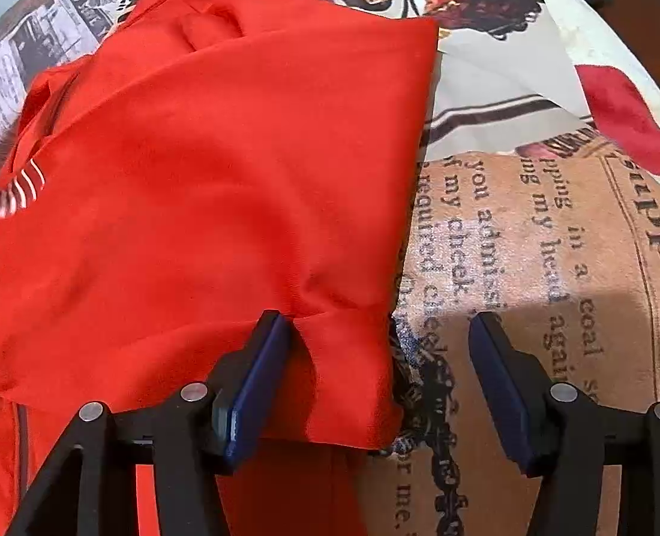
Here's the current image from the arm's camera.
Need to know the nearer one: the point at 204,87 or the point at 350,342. the point at 350,342
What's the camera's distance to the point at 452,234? 129 mm
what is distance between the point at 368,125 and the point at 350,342 84 mm
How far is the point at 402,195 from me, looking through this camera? 132 mm
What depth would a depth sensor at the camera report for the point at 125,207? 146 mm
